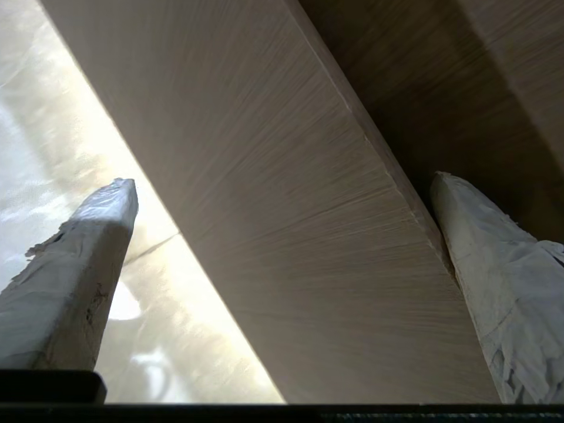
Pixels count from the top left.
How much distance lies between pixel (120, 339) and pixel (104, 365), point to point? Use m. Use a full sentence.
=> The 3D distance between pixel (120, 339) and pixel (104, 365) comes to 0.034 meters.
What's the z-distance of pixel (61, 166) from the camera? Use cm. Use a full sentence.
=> The camera sees pixel (61, 166) at a depth of 45.2 centimeters.
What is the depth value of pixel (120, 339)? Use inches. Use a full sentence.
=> From where the picture was taken, pixel (120, 339) is about 17.2 inches away.
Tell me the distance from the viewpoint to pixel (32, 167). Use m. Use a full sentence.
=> Measured from the camera, pixel (32, 167) is 0.438 meters away.
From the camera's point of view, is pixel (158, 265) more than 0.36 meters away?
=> yes
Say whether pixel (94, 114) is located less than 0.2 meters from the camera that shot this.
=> no
